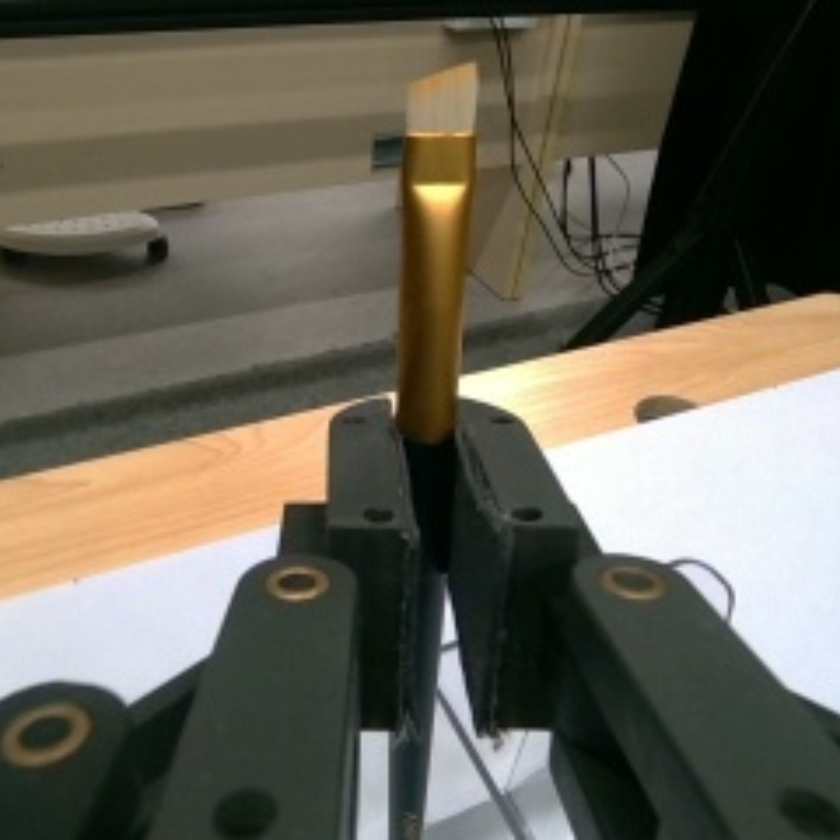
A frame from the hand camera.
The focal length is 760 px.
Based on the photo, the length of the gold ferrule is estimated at 38 mm.
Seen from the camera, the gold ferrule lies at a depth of 89 mm.
